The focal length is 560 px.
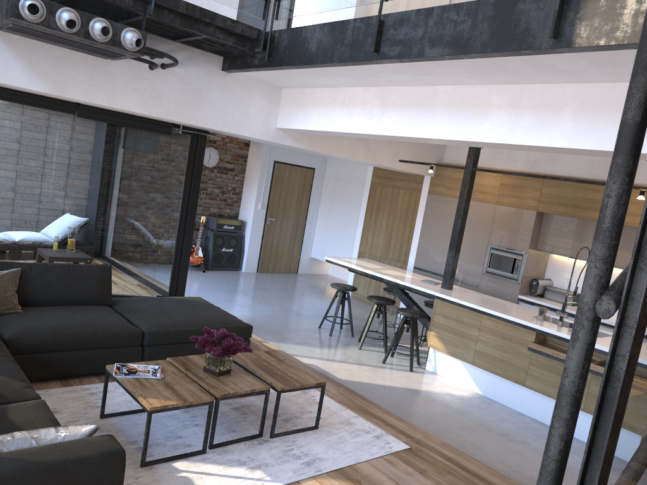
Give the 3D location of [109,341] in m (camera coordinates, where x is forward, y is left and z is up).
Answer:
(4.14, 1.58, -0.67)

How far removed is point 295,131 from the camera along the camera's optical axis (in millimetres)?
6601

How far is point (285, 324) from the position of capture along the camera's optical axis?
7292 mm

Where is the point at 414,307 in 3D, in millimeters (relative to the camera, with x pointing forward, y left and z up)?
(6907, -1118, -692)

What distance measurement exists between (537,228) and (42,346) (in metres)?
5.98

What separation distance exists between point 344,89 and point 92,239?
3.20m

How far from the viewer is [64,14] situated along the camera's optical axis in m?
4.13

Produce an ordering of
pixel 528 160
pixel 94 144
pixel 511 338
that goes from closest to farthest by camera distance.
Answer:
pixel 511 338 → pixel 94 144 → pixel 528 160

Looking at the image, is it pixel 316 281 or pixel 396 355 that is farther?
pixel 316 281

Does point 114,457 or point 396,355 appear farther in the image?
point 396,355

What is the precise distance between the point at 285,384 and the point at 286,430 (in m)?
0.36

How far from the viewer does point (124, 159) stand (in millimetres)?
6190

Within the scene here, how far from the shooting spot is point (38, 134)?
5.81m

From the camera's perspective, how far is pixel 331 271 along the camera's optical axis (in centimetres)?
1175

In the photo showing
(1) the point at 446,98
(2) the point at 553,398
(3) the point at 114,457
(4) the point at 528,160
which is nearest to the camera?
(3) the point at 114,457

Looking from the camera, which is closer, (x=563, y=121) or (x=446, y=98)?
(x=563, y=121)

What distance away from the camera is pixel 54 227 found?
6029 mm

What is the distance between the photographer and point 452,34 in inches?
146

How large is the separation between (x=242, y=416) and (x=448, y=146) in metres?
5.90

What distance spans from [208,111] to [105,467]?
4.44m

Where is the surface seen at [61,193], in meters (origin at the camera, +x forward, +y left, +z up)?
(6.00, 2.80, 0.62)

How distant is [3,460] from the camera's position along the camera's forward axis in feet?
6.30

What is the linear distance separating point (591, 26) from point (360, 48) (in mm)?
1792
